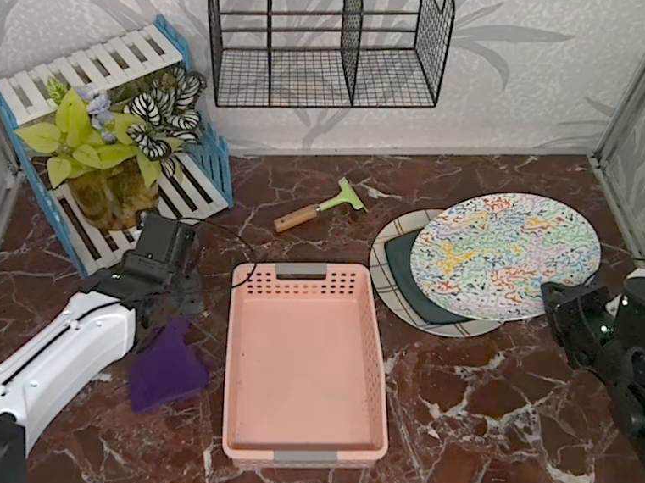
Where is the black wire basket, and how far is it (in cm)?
(280, 34), 107.0 cm
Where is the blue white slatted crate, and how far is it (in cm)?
(16, 95), 92.7 cm
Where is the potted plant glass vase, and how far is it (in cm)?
(109, 148), 93.2 cm
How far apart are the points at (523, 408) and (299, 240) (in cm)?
43.9
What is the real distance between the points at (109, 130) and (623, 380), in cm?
74.0
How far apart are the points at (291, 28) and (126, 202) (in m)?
0.413
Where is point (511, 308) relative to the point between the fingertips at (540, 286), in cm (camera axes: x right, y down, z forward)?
-4.3, 2.7, -1.5
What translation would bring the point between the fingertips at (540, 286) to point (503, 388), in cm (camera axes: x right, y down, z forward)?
-1.1, 16.4, 10.4
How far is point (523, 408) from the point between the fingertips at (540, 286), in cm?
21.0
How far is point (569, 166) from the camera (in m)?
1.215
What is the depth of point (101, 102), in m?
0.906
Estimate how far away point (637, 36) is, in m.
1.081
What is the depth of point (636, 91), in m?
1.131
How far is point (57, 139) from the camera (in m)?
0.892
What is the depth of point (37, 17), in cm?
103.6
